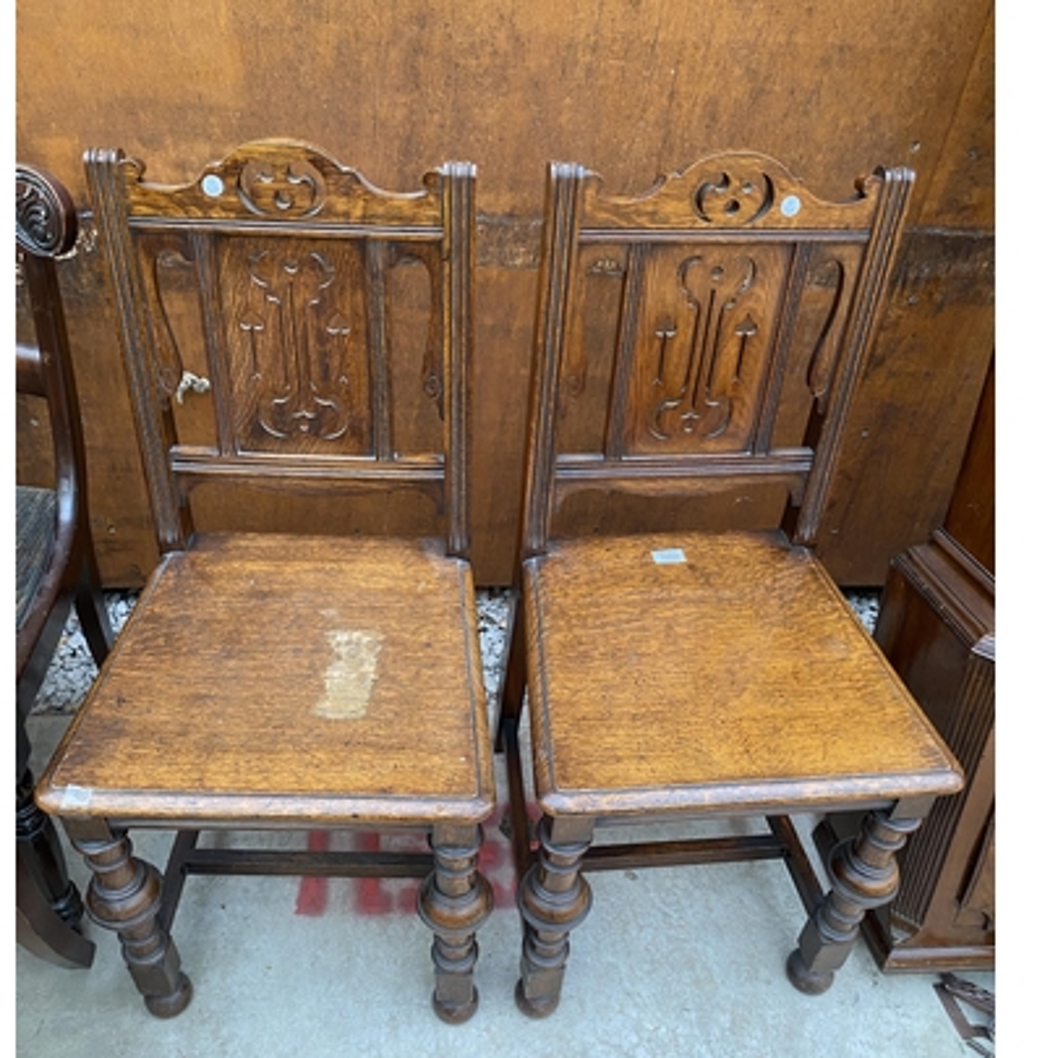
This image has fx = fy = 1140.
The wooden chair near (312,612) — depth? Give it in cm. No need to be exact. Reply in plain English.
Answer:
The z-distance from the camera to the wooden chair near (312,612) is 120 cm.
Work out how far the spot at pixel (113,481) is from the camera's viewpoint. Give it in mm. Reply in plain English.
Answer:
From the lens, the spot at pixel (113,481) is about 1653 mm away.
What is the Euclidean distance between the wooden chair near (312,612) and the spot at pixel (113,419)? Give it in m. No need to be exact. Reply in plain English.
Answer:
The segment joining the wooden chair near (312,612) and the spot at pixel (113,419) has a length of 0.57 m.
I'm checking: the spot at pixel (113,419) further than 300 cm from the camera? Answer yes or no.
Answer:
No
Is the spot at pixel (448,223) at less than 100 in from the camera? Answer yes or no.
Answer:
Yes
